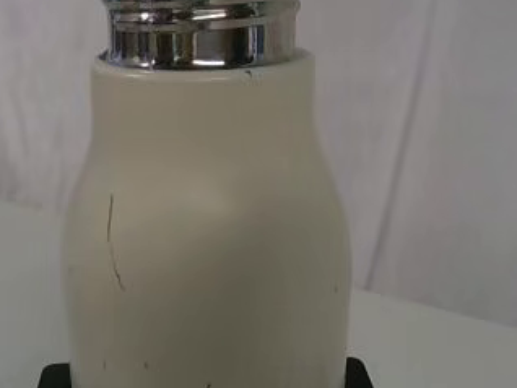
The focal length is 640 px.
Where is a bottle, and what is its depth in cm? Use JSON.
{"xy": [207, 244], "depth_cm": 11.9}
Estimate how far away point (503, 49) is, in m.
0.410
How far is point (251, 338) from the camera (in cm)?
12.5
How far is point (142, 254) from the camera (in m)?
0.121
